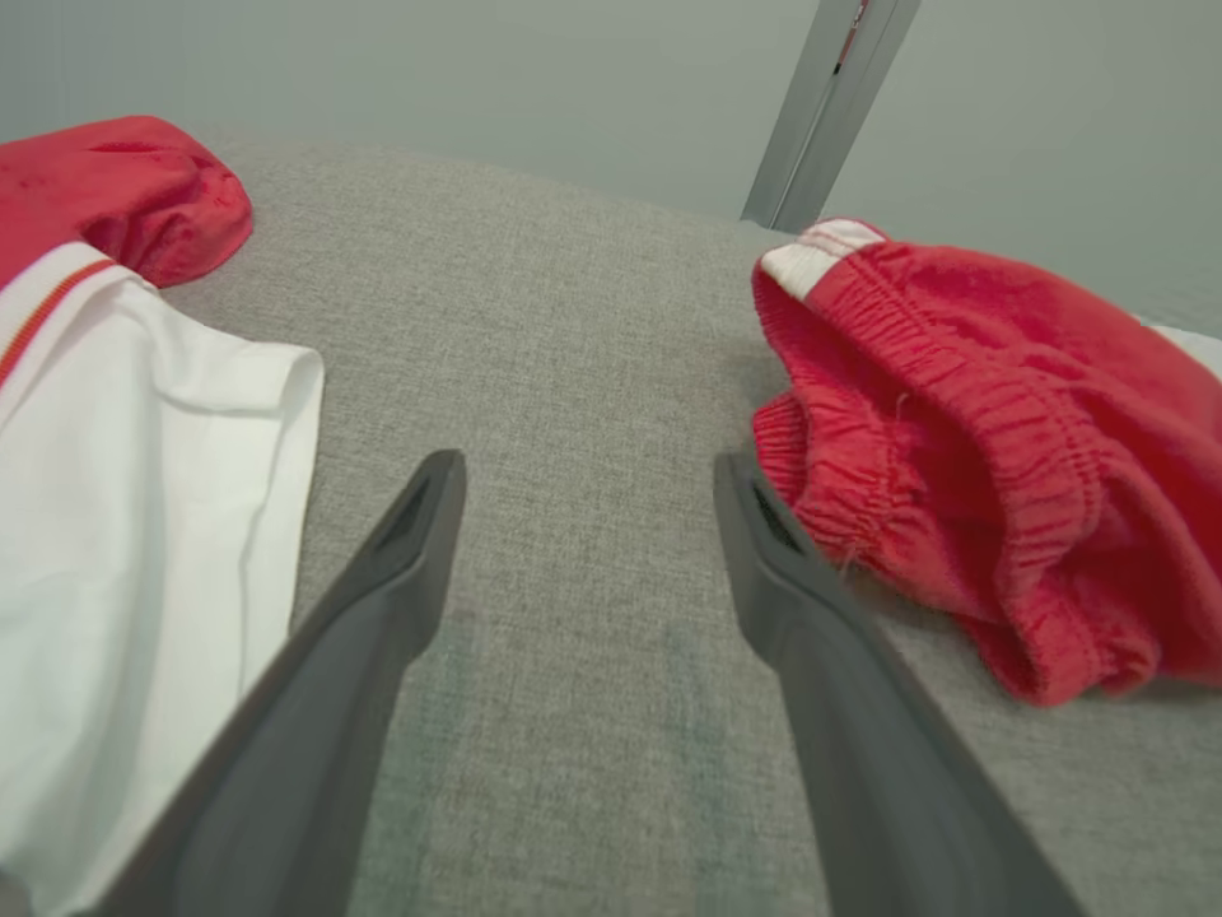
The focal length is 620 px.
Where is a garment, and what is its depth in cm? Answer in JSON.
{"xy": [1025, 424], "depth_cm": 11.8}
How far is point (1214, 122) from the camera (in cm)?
49.3
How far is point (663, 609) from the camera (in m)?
0.140
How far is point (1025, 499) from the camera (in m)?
0.115
